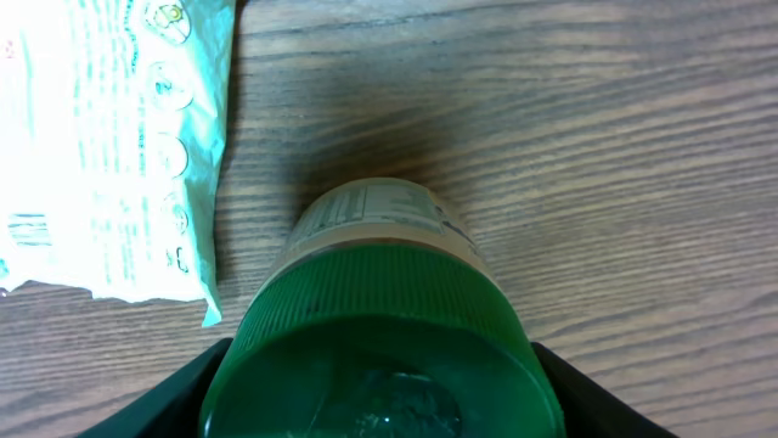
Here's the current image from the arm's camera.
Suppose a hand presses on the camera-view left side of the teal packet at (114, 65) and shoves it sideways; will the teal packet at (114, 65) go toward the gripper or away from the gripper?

toward the gripper

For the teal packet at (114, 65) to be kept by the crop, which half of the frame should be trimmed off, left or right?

right

